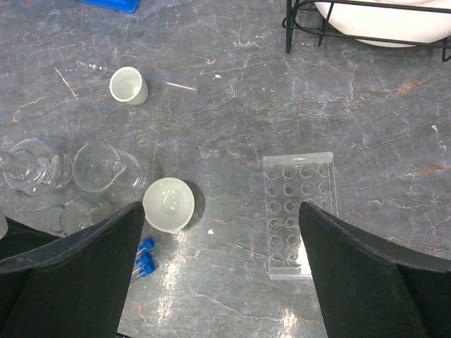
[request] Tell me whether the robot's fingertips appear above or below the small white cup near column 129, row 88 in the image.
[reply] Below
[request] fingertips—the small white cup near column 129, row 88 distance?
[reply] About 10.9 in
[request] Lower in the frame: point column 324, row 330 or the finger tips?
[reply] Point column 324, row 330
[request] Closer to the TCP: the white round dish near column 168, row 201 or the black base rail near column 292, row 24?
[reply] The white round dish
